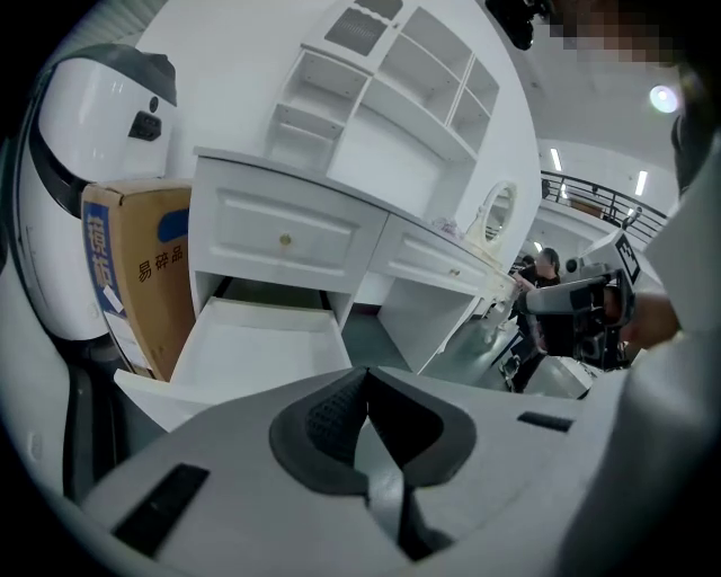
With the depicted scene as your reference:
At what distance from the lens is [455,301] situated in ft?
2.584

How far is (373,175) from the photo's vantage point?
32.33 inches

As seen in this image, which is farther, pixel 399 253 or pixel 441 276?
pixel 441 276

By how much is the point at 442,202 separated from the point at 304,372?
1117 millimetres

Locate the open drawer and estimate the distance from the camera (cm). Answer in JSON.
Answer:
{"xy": [266, 344], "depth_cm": 39.5}

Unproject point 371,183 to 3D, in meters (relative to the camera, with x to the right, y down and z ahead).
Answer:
(0.043, -0.555, 0.840)

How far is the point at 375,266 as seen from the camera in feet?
1.344

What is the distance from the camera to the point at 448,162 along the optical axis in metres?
0.886

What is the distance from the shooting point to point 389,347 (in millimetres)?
1101

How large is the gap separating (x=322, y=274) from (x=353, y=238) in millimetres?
104

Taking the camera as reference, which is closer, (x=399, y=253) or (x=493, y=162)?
(x=399, y=253)

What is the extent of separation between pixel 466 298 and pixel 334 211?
726mm

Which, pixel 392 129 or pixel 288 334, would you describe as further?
pixel 392 129

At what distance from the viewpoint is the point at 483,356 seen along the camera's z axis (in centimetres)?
144.6

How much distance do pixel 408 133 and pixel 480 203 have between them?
0.864 meters

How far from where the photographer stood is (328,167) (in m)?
0.659

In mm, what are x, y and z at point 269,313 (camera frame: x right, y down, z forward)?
(-250, 77, 418)

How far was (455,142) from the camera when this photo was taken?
0.652m
